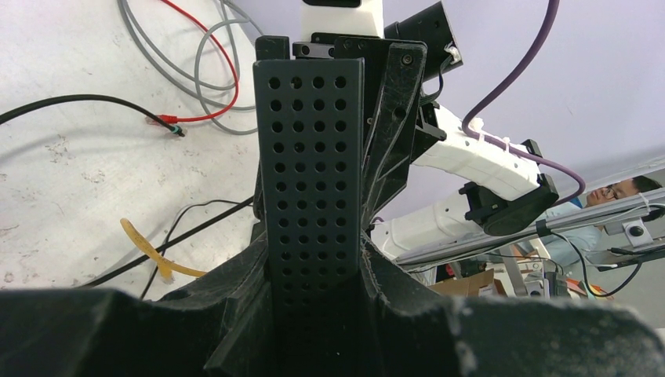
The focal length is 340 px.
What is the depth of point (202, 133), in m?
0.589
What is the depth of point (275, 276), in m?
0.087
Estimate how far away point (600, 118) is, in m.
0.755
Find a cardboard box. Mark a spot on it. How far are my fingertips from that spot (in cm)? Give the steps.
Where the fingertips would meet: pixel (318, 231), depth: about 14.9 cm
Cardboard box: pixel (478, 284), depth: about 89.7 cm
Forward = object depth - fingertip depth = 89.7 - 14.9 = 74.8 cm
Right of the fingertips: about 39.9 cm
Down from the fingertips: about 22.7 cm
Straight-line distance = sqrt(forward^2 + right^2 + down^2) = sqrt(74.8^2 + 39.9^2 + 22.7^2) = 87.8 cm
